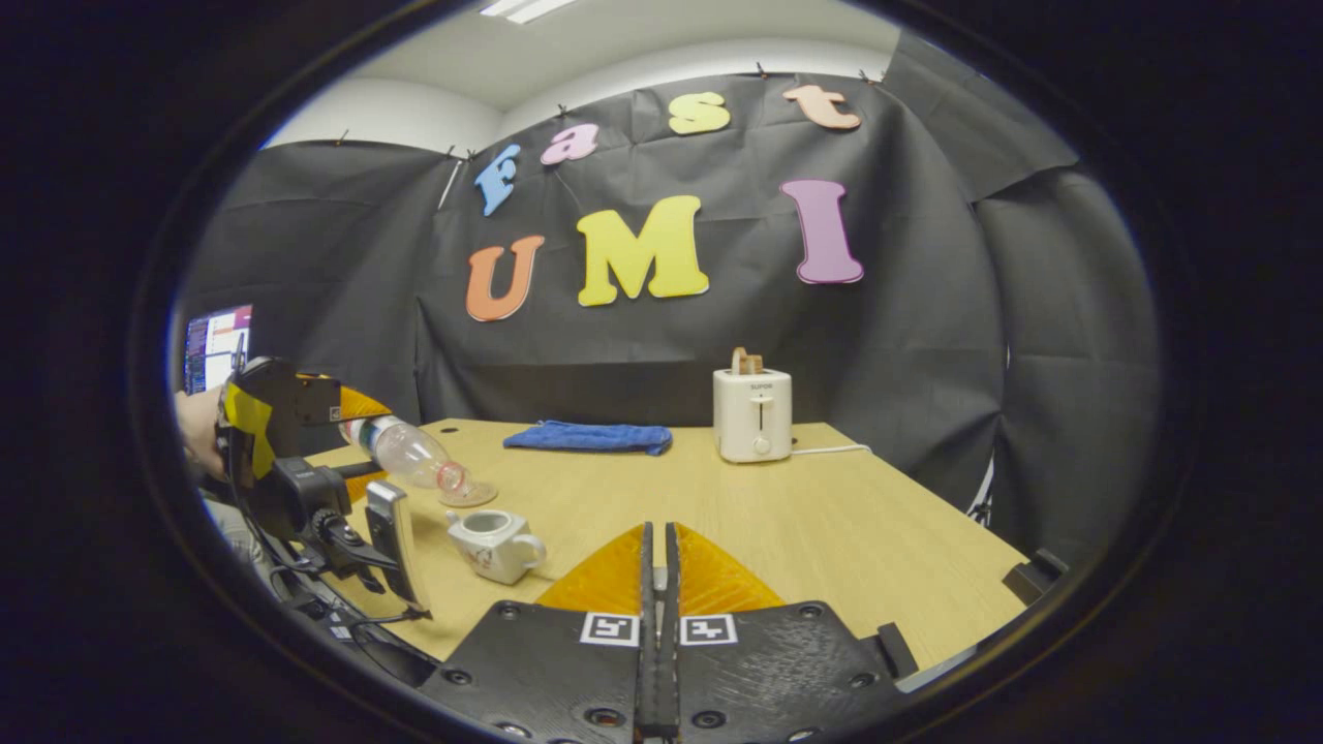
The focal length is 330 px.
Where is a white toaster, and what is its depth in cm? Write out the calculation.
Position in the image: (750, 396)
Edges: (713, 413), (791, 413)
Apparent size = 791 − 713 = 78 px
Actual size ≈ 13.2 cm
Distance from the camera = focal length × actual size / apparent size = 330 × 13.2 / 78 = 55.8 cm
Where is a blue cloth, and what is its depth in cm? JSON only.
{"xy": [581, 437], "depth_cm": 66.2}
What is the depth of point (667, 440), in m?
0.65
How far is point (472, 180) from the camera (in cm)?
103.4
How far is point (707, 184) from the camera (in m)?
0.73
